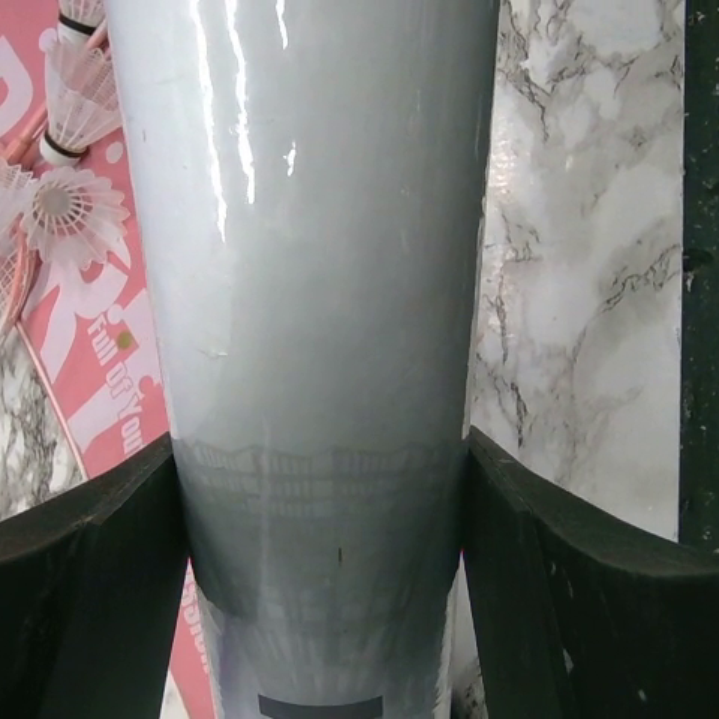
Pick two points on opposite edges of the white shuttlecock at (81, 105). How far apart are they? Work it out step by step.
Actual span ≈ 7.0 cm
Edge pixels: (78, 159), (86, 49)
Span in pixels = √((86 − 78)² + (159 − 49)²) = 110 px
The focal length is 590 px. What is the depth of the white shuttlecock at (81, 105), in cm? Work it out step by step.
Distance = focal length × actual span / span in pixels = 590 × 7.0 / 110 = 37.5 cm
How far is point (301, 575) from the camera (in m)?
0.103
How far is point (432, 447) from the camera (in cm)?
10.2
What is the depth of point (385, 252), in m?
0.085
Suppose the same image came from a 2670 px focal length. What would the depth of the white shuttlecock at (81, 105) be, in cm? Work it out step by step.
Distance = focal length × actual span / span in pixels = 2670 × 7.0 / 110 = 169.9 cm
